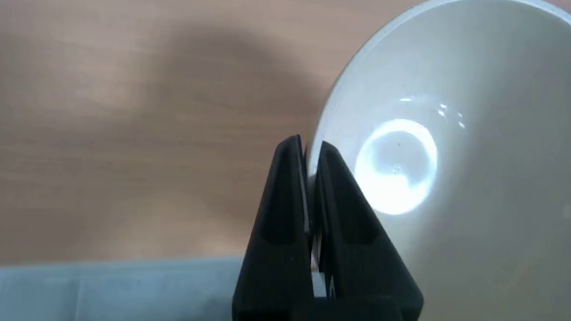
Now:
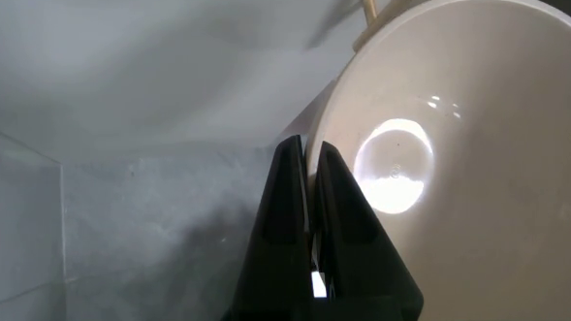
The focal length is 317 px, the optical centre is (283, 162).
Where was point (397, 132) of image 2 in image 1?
moved
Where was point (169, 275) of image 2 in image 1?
out of view
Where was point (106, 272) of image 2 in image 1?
out of view
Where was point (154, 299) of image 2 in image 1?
out of view
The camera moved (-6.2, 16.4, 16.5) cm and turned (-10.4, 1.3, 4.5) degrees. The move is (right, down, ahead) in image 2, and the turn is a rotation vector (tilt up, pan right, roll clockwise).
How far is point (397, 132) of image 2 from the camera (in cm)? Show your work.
Same point in image 1: it moved, so can't triangulate
Depth by eye ≈ 16.9 cm
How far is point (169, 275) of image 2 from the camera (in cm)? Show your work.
Same point in image 1: out of view, so can't triangulate
Depth by eye ≈ 68.9 cm
